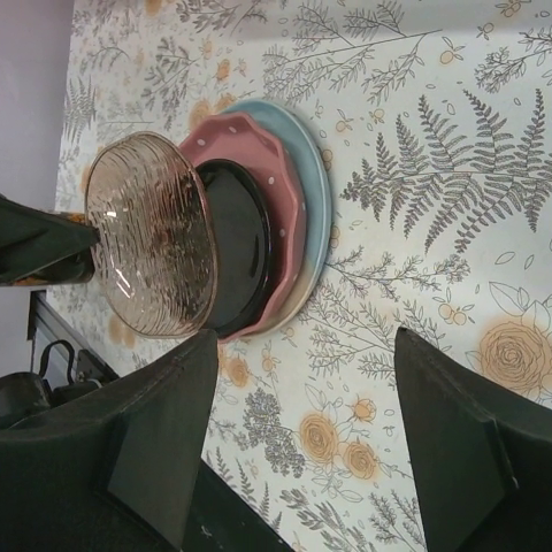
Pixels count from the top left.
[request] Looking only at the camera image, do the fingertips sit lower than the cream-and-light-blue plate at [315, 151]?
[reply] Yes.
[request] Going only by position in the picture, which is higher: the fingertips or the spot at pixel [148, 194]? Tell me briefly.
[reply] In the picture, the spot at pixel [148, 194] appears higher than the fingertips.
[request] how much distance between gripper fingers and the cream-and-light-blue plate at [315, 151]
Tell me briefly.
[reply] 22.3 cm.
